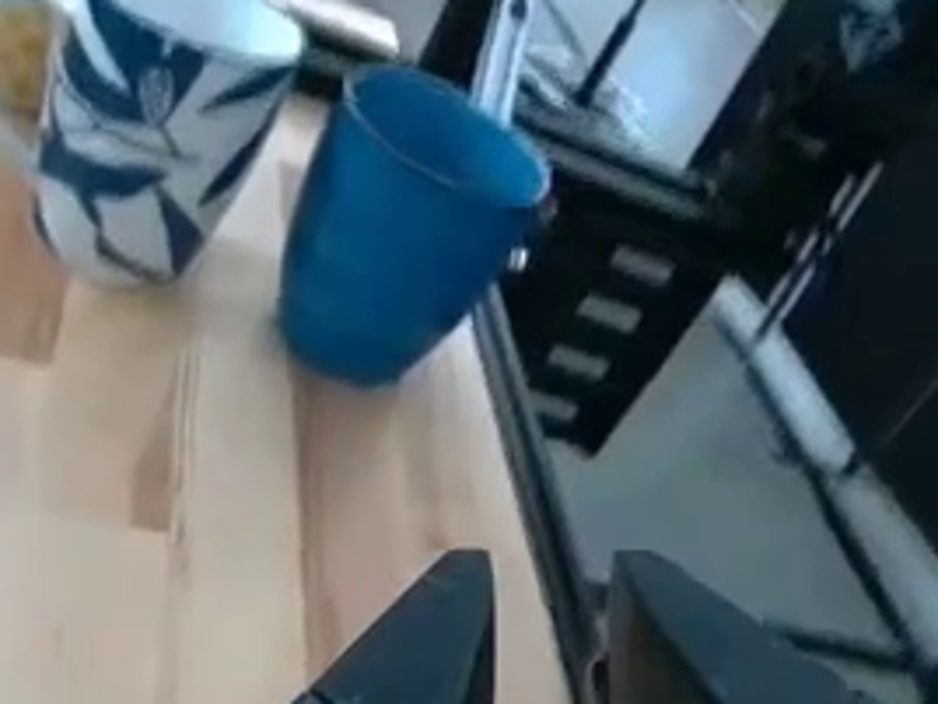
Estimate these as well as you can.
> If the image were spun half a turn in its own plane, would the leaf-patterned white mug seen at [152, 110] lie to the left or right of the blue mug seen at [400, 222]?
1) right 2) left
1) right
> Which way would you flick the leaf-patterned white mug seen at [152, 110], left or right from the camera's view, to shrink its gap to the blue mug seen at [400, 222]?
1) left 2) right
2) right
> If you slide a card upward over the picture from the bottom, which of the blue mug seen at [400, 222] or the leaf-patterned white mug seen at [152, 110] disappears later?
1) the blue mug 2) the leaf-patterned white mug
2) the leaf-patterned white mug
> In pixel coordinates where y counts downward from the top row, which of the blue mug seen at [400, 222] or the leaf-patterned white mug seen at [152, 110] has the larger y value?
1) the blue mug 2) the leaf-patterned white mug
1) the blue mug
